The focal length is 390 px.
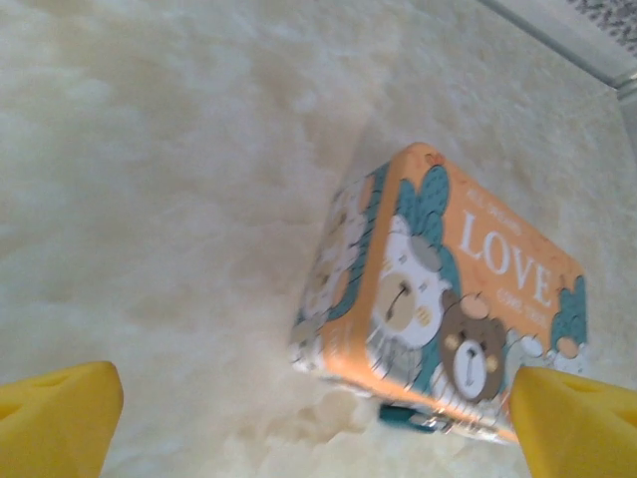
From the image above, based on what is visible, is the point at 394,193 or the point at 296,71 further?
the point at 296,71

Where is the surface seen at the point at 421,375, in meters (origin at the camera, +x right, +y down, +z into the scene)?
(0.045, 0.060, 0.172)

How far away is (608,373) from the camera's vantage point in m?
0.40

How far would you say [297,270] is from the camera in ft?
0.78

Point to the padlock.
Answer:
(410, 416)

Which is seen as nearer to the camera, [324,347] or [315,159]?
[324,347]

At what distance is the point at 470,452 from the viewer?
0.27m

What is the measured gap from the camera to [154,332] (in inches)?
7.32

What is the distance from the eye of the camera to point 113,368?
92mm

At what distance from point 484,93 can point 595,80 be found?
1.083 feet

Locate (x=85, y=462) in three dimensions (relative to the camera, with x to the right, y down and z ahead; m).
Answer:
(-0.049, 0.047, 0.081)

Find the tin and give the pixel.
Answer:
[450,289]

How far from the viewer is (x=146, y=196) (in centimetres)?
20.0

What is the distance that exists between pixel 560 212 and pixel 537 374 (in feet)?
1.38

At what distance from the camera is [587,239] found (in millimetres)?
454

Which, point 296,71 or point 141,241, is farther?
point 296,71

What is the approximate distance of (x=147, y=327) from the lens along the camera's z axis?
185mm

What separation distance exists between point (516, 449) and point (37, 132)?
375 millimetres

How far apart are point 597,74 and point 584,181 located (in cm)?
27.8
